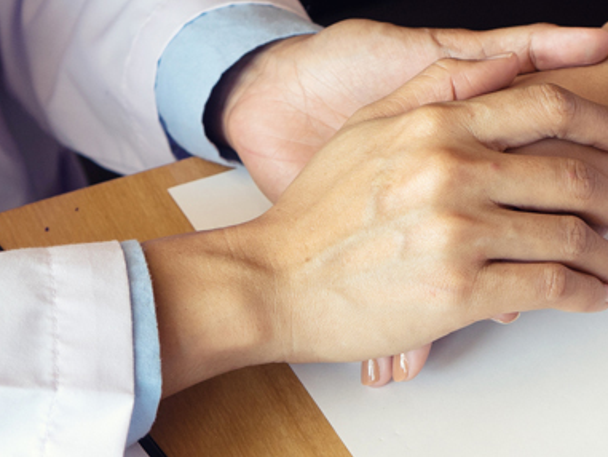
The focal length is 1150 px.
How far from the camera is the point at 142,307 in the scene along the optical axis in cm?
60

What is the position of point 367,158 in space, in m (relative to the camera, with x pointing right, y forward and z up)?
(0.04, 0.65, 0.04)

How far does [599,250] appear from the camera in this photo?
0.62m

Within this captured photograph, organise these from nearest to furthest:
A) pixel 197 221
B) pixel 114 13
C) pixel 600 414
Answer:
pixel 600 414, pixel 197 221, pixel 114 13

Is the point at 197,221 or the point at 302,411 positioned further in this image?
the point at 197,221

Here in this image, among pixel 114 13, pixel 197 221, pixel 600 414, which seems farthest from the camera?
pixel 114 13

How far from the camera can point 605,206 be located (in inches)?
24.8

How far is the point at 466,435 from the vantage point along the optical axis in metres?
0.60

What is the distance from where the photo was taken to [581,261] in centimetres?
62

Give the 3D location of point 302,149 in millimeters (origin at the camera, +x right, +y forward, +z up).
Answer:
(0, 767, 52)

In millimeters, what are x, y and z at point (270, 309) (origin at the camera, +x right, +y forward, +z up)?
(-16, 620, -43)

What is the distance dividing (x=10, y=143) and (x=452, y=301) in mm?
587

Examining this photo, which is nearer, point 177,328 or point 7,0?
point 177,328

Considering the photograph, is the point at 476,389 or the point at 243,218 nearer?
the point at 476,389

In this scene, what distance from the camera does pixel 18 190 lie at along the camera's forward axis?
1065 millimetres

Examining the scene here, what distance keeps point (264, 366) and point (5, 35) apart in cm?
47

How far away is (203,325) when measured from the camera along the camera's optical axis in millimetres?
607

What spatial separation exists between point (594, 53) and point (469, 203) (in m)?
0.19

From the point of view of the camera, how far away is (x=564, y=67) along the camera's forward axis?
2.45 feet

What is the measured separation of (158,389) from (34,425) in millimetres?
58

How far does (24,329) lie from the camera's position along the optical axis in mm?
586

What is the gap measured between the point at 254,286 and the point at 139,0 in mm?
322

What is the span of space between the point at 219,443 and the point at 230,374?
0.15 feet
